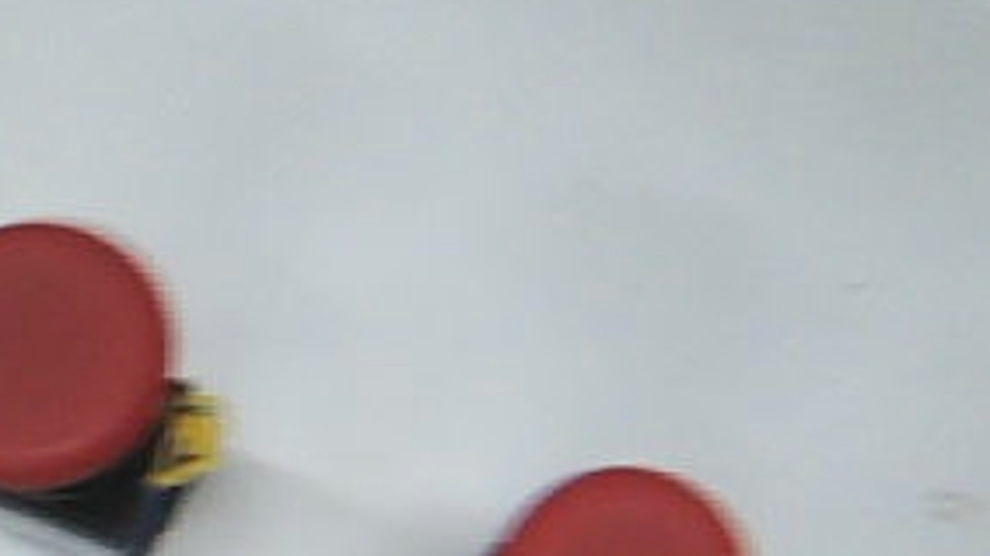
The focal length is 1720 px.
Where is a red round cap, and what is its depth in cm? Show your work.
Location: (36, 344)
Endpoints: (34, 225), (34, 487)
Span in pixels = 487 - 225 = 262 px
True span ~ 3.8 cm
Depth = focal length * true span / span in pixels = 1720 * 3.8 / 262 = 24.9 cm
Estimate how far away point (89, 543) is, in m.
0.284
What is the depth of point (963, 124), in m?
0.343
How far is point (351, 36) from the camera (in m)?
0.335
